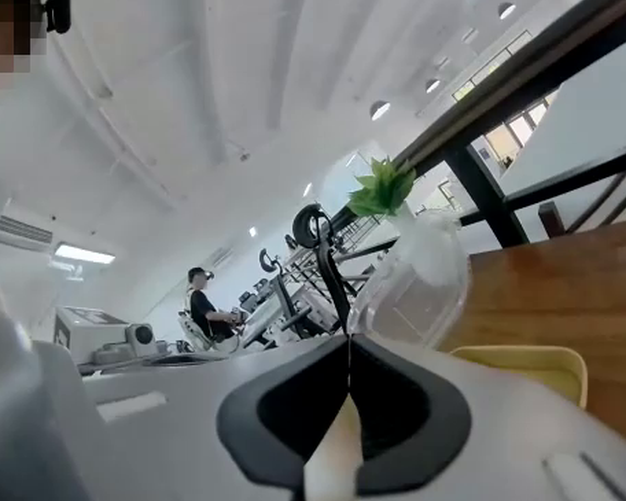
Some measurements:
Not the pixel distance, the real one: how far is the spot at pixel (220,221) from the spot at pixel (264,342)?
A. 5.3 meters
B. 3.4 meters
B.
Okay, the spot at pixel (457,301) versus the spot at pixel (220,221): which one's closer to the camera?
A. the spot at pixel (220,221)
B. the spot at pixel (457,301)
B.
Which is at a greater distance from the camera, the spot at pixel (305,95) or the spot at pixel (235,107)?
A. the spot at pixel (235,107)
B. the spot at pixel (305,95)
B.
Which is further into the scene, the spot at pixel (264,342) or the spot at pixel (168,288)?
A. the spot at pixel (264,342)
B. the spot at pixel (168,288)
B.
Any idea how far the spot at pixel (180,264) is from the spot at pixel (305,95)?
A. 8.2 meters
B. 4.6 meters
B.
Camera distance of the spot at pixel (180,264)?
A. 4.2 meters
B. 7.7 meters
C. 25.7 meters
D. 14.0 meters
A.
